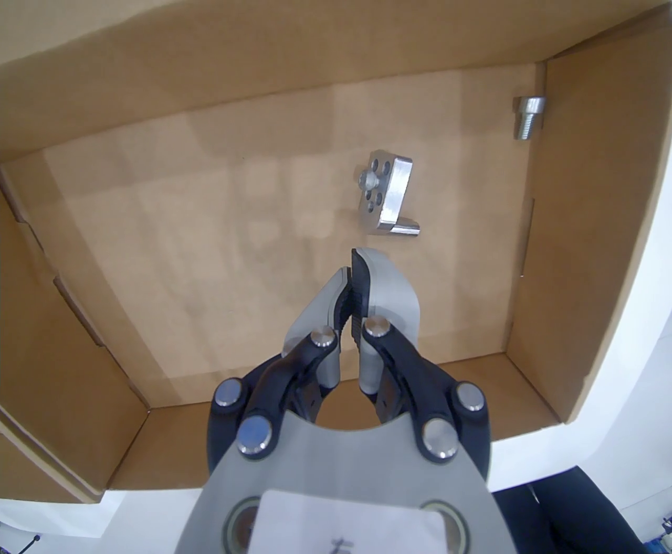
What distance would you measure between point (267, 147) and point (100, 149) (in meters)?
0.088

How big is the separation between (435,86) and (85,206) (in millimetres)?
200

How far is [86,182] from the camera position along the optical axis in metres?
0.122

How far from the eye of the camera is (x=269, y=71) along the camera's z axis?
9.6 cm

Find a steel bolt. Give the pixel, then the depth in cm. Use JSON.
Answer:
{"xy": [526, 116], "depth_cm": 13.2}

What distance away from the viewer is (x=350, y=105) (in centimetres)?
12.5

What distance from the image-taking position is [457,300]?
18.1 cm

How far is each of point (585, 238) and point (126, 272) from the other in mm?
259

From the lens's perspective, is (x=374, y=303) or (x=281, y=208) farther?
(x=281, y=208)

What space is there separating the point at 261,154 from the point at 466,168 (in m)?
0.115

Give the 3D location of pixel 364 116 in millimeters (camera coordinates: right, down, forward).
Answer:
(9, -77, 128)

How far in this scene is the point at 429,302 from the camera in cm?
18.0

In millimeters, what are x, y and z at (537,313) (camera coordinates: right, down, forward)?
(128, 33, 167)

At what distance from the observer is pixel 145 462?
0.520 ft

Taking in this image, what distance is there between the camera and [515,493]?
730mm

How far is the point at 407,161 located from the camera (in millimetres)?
115

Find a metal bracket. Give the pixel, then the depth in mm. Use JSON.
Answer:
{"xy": [386, 196], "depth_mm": 119}

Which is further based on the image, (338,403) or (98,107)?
(338,403)

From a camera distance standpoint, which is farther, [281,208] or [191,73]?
[281,208]
